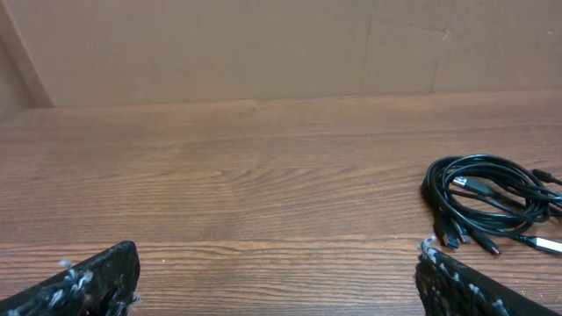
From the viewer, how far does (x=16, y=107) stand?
1.969 feet

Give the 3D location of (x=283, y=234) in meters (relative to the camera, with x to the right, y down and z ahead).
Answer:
(0.001, 0.080, 0.299)

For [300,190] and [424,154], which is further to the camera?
[424,154]

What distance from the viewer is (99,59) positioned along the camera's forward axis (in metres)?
0.56

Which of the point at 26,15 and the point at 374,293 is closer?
the point at 374,293

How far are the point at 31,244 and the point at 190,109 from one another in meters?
0.35

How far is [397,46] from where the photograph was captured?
549 mm

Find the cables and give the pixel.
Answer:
[436, 195]

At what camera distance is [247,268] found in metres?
0.27

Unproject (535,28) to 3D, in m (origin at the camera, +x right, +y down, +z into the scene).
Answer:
(0.475, -0.244, 0.531)

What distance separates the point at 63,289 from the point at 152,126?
503 mm

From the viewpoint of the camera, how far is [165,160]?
1.400 ft

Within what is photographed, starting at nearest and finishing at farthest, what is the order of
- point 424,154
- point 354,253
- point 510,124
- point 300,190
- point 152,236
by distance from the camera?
point 354,253 → point 152,236 → point 300,190 → point 424,154 → point 510,124

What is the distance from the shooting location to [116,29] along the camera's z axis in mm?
533

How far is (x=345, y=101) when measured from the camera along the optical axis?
0.58m

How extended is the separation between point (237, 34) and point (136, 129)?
25.6cm

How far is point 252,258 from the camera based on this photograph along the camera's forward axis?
27.6cm

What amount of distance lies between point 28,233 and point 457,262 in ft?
1.35

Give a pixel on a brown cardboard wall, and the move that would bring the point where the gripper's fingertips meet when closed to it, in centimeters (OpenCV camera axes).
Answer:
[262, 44], offset (-3.5, -25.3, 45.2)
